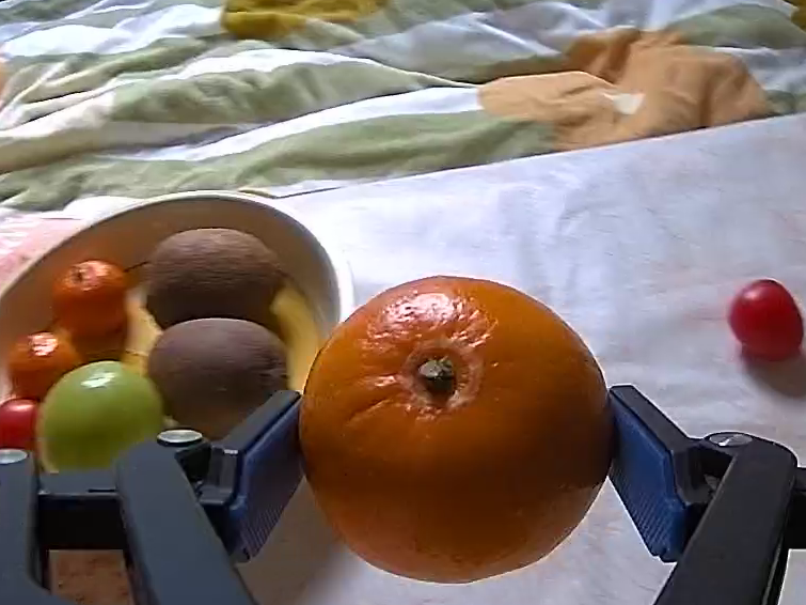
Would shifting the big orange near (x=454, y=407) a little to the left in the picture bring it closer to the green fruit near (x=104, y=407) there? -> yes
If the two were slid sideways, each keeping its distance from the camera, until they overlapped in the picture, which of the big orange near (x=454, y=407) or the green fruit near (x=104, y=407) would be on top? -> the big orange
To find the green fruit near (x=104, y=407) in the image after spotting the big orange near (x=454, y=407), should I look left or right? -> left
For a time-of-flight sensor at the lens, would the green fruit near (x=104, y=407) or the big orange near (x=454, y=407) return its echo earlier? Answer the green fruit near (x=104, y=407) or the big orange near (x=454, y=407). -> the big orange
